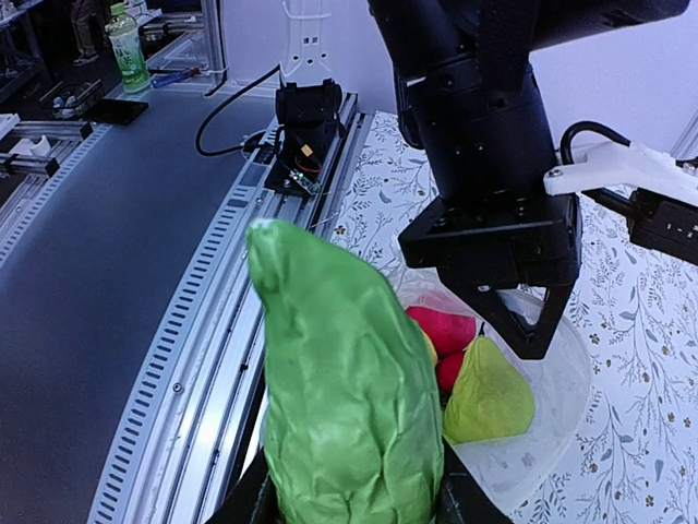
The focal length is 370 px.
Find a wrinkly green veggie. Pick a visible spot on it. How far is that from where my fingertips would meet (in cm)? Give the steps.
Where the fingertips would meet: pixel (355, 449), depth ≈ 9.3 cm
Wrinkly green veggie: pixel (354, 448), depth ≈ 5.9 cm
Ahead = object depth − fingertip depth = 5.9 − 9.3 = -3.4 cm
Right of the fingertips ≈ -0.1 cm
Down from the fingertips ≈ -1.9 cm
Straight-line distance = √(ahead² + right² + down²) = √((-3.4)² + (-0.1)² + (-1.9)²) = 3.9 cm
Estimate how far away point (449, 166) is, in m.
0.139
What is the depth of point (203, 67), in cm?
75.0
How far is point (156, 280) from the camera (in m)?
0.420
